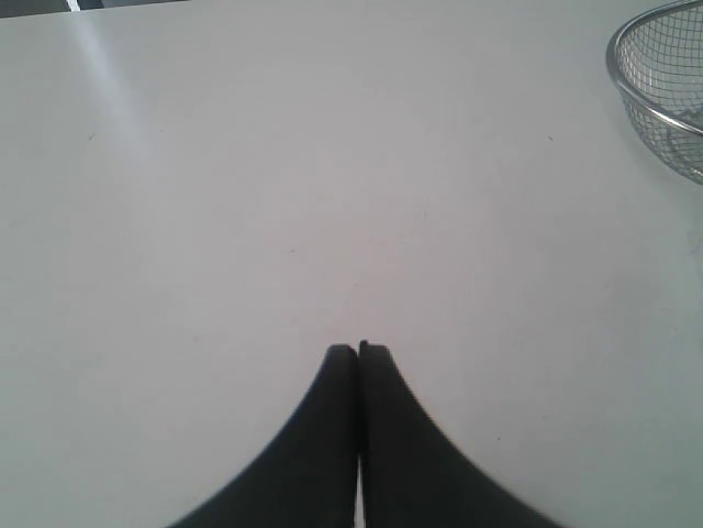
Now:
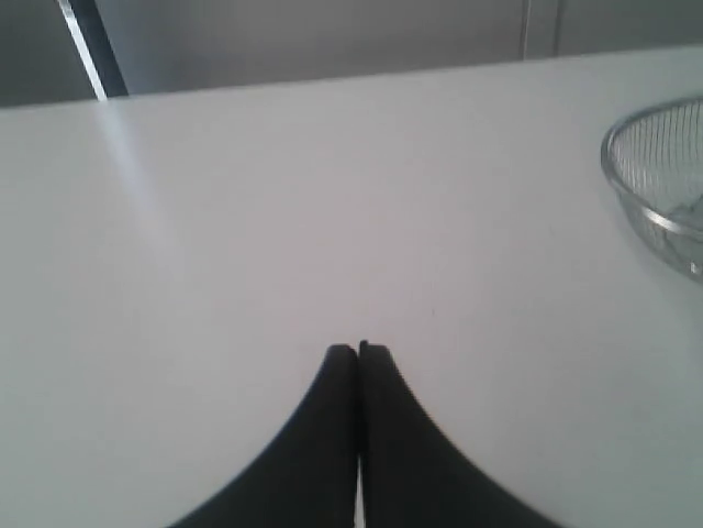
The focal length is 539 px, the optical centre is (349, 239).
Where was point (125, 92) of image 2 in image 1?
[101, 6]
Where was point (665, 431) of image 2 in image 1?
[659, 334]
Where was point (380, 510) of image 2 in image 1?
on the gripper
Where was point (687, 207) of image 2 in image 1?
[692, 112]
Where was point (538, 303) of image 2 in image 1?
[536, 213]
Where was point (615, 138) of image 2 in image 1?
[622, 38]
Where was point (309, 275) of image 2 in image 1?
[300, 190]
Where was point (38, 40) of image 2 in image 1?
out of view
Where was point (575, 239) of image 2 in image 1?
[575, 148]
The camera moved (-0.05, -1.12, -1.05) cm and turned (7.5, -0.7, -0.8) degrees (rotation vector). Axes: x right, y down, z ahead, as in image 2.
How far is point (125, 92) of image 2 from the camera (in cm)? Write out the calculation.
Match in image 1: (101, 6)
Lens distortion: small
With the camera's turn undone = (101, 6) rotated by (-7.5, 0.7, 0.8) degrees = (123, 84)
Parallax in y = 84 - 92 = -8 px, too small to triangulate
Depth by eye ≈ 109.6 cm
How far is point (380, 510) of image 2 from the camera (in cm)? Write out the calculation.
Match in image 1: it moves with the camera, so can't triangulate
Depth by eye ≈ 6.1 cm
